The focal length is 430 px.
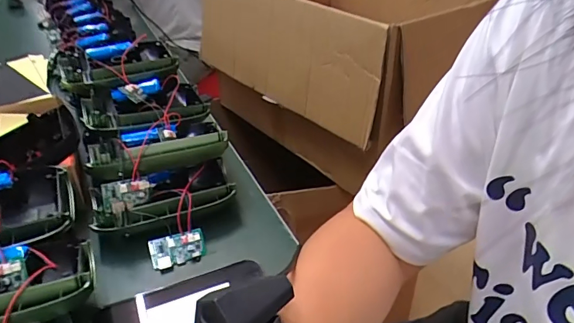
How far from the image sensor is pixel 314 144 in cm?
80.7

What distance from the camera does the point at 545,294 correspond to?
280 millimetres

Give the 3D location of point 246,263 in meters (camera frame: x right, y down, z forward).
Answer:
(-0.041, 0.103, 0.431)

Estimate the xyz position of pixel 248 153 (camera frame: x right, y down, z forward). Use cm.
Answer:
(-9.7, -2.0, 108.5)

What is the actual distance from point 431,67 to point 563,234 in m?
0.41

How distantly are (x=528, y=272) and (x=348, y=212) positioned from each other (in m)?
0.16

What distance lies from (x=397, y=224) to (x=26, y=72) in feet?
2.69

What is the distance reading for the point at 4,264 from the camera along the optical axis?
0.37 meters

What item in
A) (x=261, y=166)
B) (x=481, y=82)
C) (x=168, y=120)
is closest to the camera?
(x=481, y=82)

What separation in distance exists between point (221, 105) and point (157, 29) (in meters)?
0.45

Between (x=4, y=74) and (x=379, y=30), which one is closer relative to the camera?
(x=379, y=30)

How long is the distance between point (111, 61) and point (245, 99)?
39.0 cm

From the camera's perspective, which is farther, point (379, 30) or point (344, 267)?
point (379, 30)

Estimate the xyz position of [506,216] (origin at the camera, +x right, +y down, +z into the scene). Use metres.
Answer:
(0.160, 0.040, 0.312)

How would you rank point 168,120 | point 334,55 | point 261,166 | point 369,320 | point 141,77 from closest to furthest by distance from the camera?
point 369,320
point 168,120
point 141,77
point 334,55
point 261,166

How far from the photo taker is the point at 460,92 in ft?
1.06

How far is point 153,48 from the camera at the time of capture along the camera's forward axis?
64.6 centimetres

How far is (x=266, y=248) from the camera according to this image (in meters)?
0.46

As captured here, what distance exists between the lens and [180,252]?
45.1 cm

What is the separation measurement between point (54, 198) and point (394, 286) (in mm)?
350

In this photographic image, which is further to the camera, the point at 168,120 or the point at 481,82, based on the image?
the point at 168,120

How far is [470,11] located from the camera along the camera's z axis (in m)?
0.64

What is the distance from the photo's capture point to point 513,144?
29.2cm
